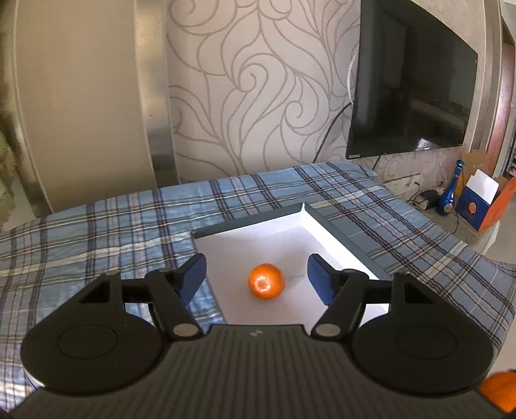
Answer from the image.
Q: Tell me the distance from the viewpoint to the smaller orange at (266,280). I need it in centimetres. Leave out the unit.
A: 24.1
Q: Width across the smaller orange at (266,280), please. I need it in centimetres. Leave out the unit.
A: 3.8
